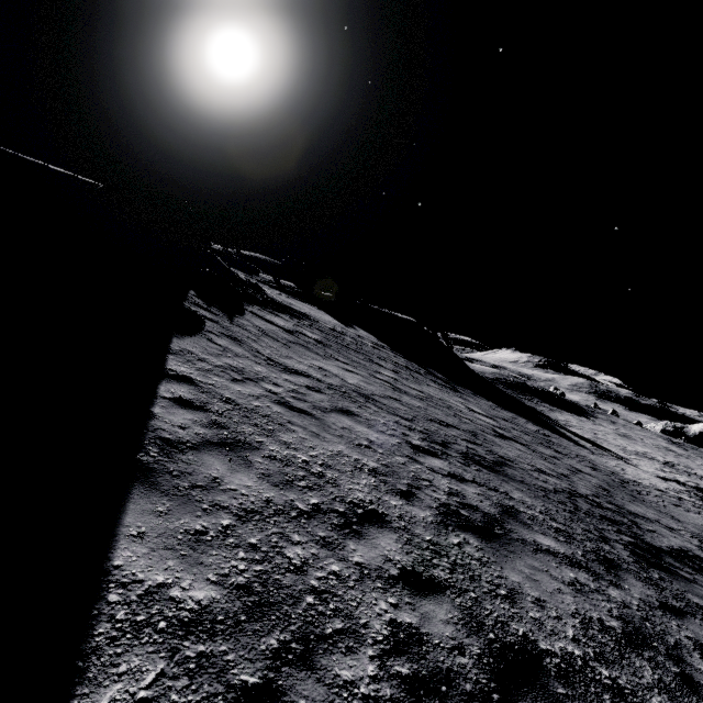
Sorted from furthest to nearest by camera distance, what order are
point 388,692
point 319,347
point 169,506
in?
point 319,347 → point 169,506 → point 388,692

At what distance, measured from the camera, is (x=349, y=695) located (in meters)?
2.58

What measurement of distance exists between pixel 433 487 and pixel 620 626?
318 centimetres

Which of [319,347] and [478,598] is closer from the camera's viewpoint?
[478,598]

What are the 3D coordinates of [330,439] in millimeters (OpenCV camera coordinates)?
(-413, 1706, 6781)

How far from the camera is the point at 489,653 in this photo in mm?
3547

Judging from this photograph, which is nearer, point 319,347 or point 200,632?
point 200,632

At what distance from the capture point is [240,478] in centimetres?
443

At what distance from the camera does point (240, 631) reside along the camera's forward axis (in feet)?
8.76

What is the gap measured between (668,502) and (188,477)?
75.1 feet

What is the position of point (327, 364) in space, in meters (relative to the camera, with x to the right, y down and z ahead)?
(-0.89, 0.48, 13.26)

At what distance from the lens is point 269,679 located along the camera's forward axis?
2.45 metres

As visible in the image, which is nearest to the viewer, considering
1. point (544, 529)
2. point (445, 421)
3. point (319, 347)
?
point (544, 529)

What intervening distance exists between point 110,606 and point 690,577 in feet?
39.9

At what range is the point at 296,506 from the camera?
439 centimetres

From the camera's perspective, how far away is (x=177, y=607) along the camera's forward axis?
2627 mm

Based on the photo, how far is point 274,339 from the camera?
495 inches

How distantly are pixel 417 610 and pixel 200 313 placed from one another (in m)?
9.85

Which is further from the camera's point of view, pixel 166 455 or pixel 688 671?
pixel 688 671

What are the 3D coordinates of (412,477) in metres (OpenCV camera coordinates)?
(1.18, 2.44, 6.83)

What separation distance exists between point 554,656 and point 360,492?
9.40ft

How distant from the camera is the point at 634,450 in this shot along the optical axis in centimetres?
3550

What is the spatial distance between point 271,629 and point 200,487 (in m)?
1.73
